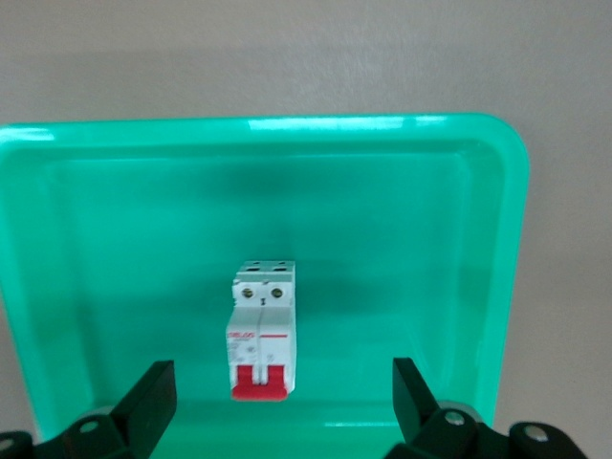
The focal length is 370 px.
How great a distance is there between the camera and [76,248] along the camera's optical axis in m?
0.261

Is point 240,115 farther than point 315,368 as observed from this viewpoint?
No

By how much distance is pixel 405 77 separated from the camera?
0.226 m

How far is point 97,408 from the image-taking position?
11.63 inches

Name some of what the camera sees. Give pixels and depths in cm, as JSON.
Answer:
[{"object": "breaker", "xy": [263, 330], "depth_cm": 20.6}]

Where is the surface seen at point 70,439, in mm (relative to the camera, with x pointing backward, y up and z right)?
(-98, -56, -64)

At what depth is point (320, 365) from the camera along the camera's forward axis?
28.4 centimetres

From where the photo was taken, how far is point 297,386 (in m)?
0.290

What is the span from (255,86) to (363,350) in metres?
0.202

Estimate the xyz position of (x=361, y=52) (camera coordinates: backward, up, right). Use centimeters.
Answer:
(-22.3, 10.8, 3.2)

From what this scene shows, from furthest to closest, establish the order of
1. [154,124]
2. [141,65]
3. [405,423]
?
[141,65], [154,124], [405,423]

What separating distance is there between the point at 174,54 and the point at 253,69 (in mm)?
49

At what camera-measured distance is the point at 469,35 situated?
0.719 ft

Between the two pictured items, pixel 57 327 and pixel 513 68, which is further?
pixel 57 327

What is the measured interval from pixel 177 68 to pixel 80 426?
200 mm

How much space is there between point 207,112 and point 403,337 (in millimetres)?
209

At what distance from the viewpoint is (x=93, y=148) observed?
0.230 meters

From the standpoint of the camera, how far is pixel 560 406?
29.1cm
